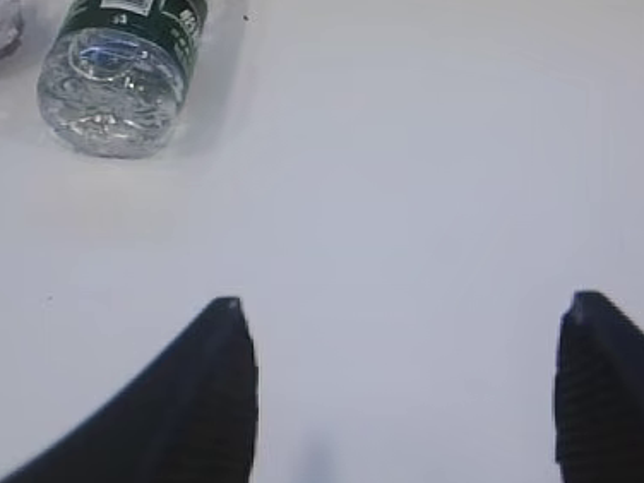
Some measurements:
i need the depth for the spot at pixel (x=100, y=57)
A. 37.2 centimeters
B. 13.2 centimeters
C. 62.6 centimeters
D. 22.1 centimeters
A. 37.2 centimeters
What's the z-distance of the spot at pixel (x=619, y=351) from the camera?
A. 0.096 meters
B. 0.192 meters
A. 0.096 meters
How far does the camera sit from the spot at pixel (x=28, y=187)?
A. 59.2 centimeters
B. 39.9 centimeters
B. 39.9 centimeters
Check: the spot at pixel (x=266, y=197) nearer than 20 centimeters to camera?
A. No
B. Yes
A. No
